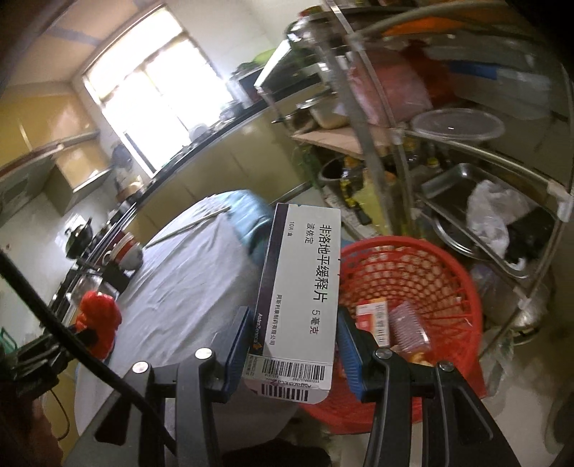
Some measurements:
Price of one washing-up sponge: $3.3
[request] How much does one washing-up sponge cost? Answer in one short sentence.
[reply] One washing-up sponge costs $3.3.
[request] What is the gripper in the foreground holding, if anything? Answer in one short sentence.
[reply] It is holding a mostly white box with Chinese writing and a barcode.
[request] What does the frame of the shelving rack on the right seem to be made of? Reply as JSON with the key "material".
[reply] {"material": "metal"}
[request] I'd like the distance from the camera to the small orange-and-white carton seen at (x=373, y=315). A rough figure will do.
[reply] ~305 mm
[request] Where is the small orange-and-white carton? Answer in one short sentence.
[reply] It is inside the red basket, next to a clear plastic package.
